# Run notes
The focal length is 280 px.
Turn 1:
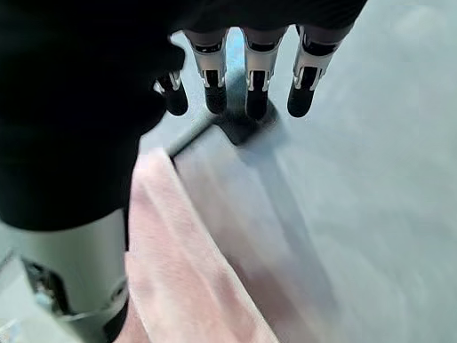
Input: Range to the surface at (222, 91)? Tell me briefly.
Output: I'd estimate 20.5 cm.
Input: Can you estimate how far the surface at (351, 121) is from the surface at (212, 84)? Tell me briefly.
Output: Straight line: 18.0 cm.
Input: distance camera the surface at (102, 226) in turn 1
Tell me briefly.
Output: Somewhere near 6.7 cm.
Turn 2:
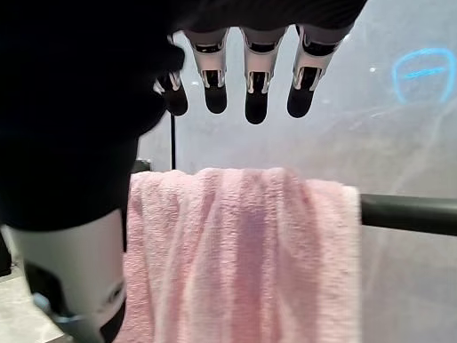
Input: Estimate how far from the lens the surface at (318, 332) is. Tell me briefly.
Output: Looks like 13.8 cm.
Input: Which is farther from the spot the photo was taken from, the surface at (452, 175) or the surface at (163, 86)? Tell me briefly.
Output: The surface at (452, 175) is the more distant one.
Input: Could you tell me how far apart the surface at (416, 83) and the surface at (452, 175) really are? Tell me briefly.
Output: roughly 8.0 cm
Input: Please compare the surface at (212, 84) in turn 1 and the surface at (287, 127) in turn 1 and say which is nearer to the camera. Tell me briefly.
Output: The surface at (212, 84) in turn 1 is closer to the camera.
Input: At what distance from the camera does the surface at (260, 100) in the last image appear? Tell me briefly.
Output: Approximately 17.3 cm.
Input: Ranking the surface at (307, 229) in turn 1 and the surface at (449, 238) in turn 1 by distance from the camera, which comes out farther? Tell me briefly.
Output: The surface at (307, 229) in turn 1 is the more distant one.
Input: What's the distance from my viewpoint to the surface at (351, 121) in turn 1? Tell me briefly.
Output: I'd estimate 29.9 cm.
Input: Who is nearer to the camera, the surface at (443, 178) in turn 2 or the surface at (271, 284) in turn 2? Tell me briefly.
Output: The surface at (271, 284) in turn 2.
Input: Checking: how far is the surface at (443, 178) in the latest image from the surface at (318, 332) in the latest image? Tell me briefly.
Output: Roughly 15.8 cm.
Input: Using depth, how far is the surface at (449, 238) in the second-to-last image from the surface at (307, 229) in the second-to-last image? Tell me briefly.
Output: They're about 14.1 cm apart.
